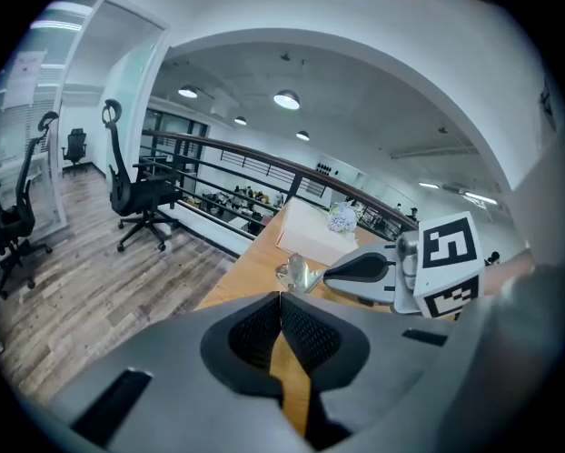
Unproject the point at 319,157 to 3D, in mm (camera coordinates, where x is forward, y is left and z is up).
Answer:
(6129, -1790, 3322)

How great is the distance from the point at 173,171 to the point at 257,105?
539.3 cm

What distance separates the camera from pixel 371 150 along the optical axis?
4.93 metres

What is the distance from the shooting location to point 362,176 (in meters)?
6.44

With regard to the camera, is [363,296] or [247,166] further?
[247,166]

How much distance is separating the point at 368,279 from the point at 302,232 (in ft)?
0.64

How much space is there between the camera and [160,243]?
97.3 centimetres

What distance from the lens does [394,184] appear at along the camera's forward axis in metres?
5.55

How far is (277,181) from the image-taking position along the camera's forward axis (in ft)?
22.36

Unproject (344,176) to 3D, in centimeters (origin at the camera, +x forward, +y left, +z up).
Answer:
(701.2, -346.1, 279.7)

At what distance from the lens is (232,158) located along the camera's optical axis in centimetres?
674.6

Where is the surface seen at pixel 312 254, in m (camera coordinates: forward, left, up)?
(0.339, -0.074, -0.070)

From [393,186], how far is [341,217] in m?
7.80

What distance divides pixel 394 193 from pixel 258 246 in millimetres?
7967

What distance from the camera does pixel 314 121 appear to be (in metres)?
4.84

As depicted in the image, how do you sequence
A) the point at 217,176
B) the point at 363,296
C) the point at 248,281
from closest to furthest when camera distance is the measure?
the point at 363,296 < the point at 248,281 < the point at 217,176

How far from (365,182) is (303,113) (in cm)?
449.1

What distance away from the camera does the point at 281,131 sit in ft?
18.18

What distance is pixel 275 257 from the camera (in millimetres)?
303

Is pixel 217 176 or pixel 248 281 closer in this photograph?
pixel 248 281

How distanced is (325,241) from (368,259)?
5.98 inches

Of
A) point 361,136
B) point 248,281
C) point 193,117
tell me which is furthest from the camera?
point 361,136

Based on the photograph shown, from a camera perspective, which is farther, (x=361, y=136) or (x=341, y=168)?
(x=341, y=168)
